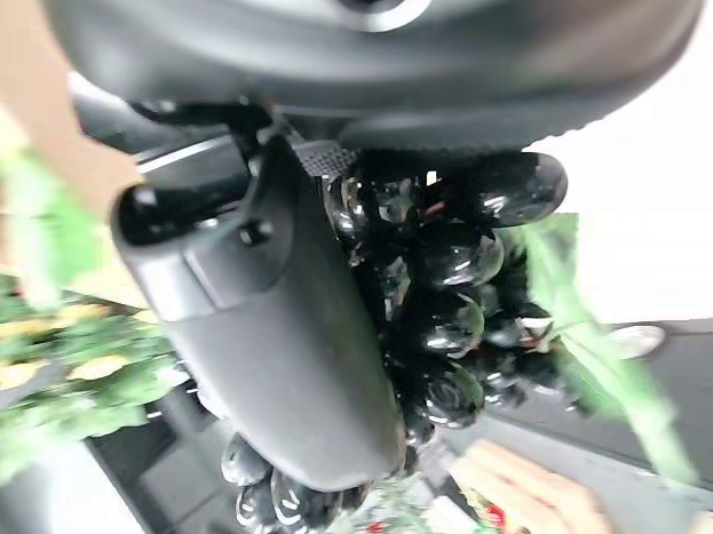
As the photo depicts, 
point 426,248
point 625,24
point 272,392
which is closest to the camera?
point 625,24

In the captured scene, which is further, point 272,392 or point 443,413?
point 443,413

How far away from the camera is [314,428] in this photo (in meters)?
0.070

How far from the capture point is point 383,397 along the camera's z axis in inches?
3.09

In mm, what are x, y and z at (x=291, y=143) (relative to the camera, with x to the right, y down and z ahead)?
(-12, -23, 64)

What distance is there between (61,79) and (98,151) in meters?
0.034

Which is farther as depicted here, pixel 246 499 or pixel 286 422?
pixel 246 499

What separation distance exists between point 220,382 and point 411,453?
70mm

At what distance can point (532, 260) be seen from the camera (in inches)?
5.55

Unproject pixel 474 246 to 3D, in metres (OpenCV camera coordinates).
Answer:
(0.030, -0.005, 0.087)

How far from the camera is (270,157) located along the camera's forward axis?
5.6 cm

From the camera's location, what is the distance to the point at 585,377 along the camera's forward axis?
148mm

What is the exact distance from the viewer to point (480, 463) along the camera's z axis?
94.9 centimetres

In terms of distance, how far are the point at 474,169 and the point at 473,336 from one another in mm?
44

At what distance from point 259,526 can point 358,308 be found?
3.43 inches

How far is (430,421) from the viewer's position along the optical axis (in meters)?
0.094

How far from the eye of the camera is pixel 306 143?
0.214ft

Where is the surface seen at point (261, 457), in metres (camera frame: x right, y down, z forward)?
(-0.030, 0.061, 0.109)

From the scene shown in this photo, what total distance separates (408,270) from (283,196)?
0.142 feet

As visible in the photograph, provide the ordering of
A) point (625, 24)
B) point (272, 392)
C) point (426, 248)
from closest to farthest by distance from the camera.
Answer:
point (625, 24) → point (272, 392) → point (426, 248)

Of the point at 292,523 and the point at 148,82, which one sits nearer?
the point at 148,82

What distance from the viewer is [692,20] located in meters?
0.047

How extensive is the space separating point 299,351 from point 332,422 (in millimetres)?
20
